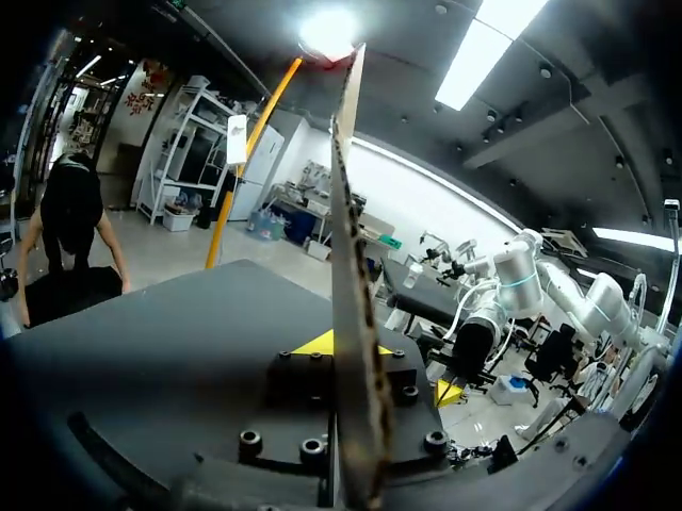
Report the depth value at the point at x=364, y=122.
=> 4.30 m
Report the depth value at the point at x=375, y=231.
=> 4.58 m
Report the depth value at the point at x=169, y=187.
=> 2.13 m
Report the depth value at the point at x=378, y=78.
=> 2.73 m
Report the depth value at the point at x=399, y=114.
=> 3.65 m
